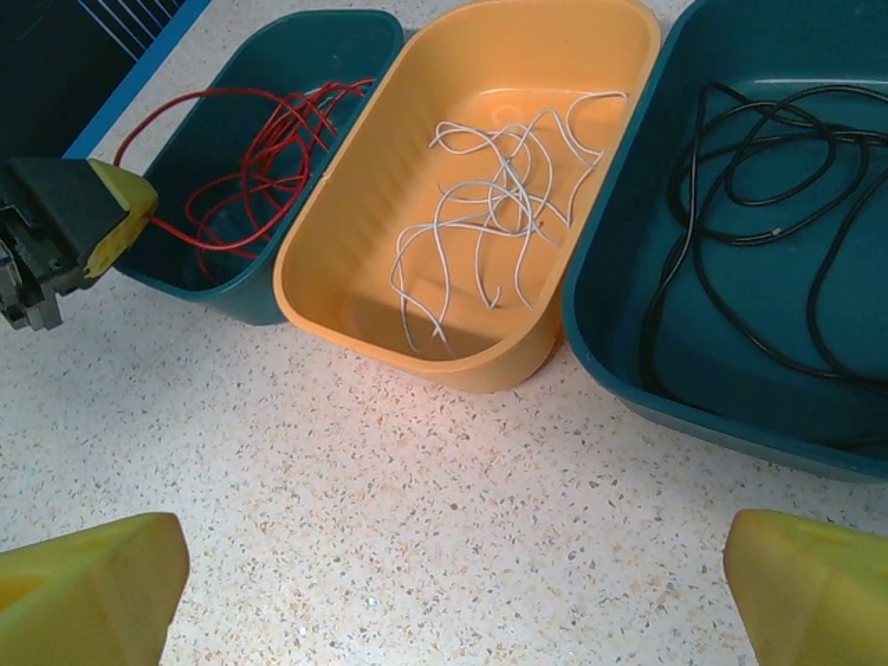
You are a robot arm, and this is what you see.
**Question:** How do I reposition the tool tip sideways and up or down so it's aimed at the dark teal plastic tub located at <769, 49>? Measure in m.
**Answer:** Right: 0.176 m, up: 0.084 m.

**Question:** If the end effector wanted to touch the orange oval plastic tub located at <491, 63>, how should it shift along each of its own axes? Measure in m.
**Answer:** Right: 0.028 m, up: 0.078 m, forward: 0.348 m.

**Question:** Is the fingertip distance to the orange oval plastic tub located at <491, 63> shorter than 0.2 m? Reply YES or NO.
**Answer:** NO.

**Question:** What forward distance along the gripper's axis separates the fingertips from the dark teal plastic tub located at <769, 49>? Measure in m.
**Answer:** Approx. 0.270 m.

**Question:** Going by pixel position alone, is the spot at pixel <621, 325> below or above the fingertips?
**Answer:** Above.

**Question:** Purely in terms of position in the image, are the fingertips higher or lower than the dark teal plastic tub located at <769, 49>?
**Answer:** Lower.

